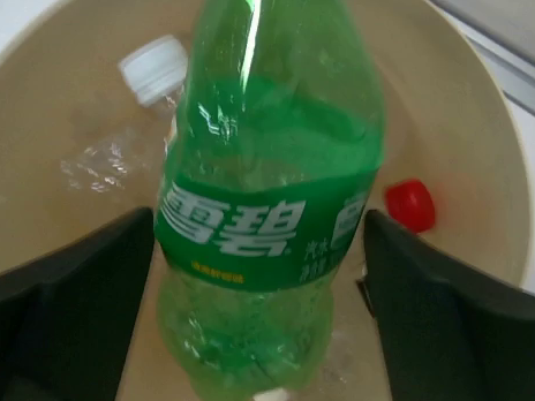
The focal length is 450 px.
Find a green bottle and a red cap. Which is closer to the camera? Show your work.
Green bottle: pixel (270, 176), depth ≈ 11.8 cm
Red cap: pixel (411, 206), depth ≈ 25.2 cm
Compare the depths: 11.8 < 25.2
Closer to the camera: green bottle
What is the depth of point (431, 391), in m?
0.083
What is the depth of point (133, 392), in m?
0.233
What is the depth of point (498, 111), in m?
0.171
